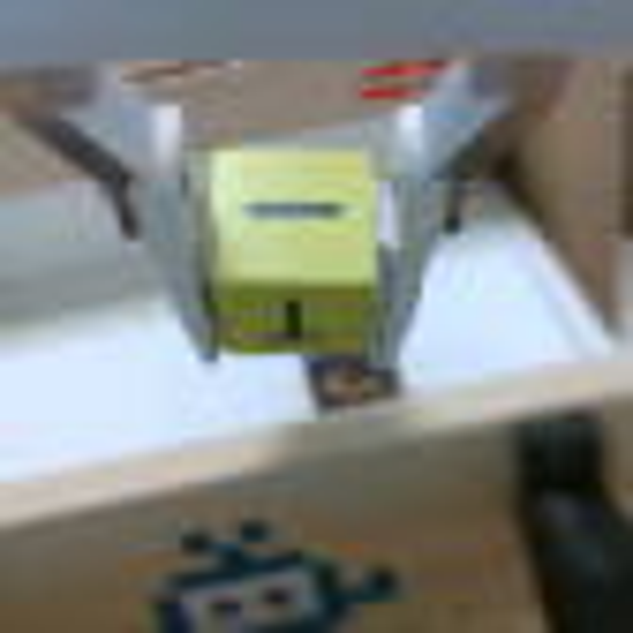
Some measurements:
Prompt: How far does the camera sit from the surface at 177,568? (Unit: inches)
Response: 9.3 in

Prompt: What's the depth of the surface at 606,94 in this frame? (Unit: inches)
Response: 15.2 in

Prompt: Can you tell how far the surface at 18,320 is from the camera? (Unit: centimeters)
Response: 41.6 cm

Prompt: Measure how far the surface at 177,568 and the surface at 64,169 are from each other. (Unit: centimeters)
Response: 21.9 cm

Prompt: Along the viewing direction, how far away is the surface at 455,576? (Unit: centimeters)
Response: 25.4 cm

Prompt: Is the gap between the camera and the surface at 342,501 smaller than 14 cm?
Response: no

